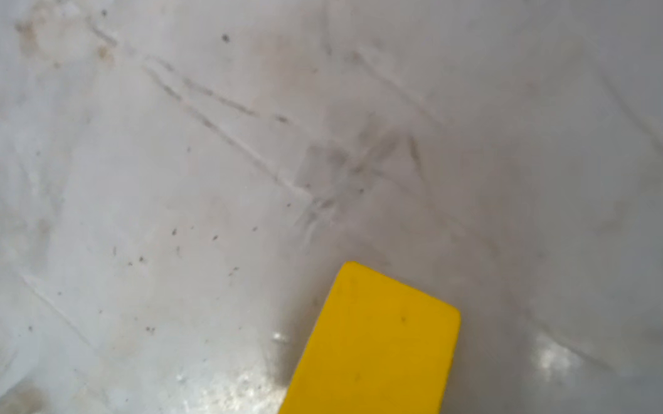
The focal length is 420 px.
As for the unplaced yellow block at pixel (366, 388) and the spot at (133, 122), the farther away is the spot at (133, 122).
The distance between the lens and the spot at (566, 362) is 0.092 meters.
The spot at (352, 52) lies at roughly 0.092 meters from the camera.
